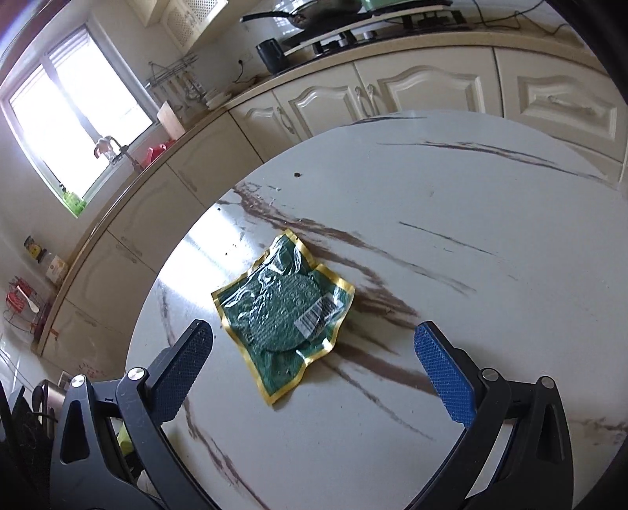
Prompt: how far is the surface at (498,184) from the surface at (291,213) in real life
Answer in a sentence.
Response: Going straight from the surface at (291,213) to the surface at (498,184) covers 0.204 m.

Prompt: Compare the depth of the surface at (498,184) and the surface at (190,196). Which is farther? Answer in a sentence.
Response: Between the surface at (498,184) and the surface at (190,196), the object deeper in the scene is the surface at (190,196).

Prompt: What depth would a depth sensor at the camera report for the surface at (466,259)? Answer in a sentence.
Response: The surface at (466,259) has a depth from the camera of 0.133 m.

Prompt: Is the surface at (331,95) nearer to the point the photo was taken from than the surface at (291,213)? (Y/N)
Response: N.

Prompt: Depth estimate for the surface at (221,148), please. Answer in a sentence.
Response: The camera is separated from the surface at (221,148) by 1.168 m.

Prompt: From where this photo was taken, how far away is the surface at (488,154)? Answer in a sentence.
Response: The photo places the surface at (488,154) at a depth of 0.176 m.

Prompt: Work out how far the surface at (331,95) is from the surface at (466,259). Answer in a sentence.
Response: The actual distance between the surface at (331,95) and the surface at (466,259) is close to 0.805 m.

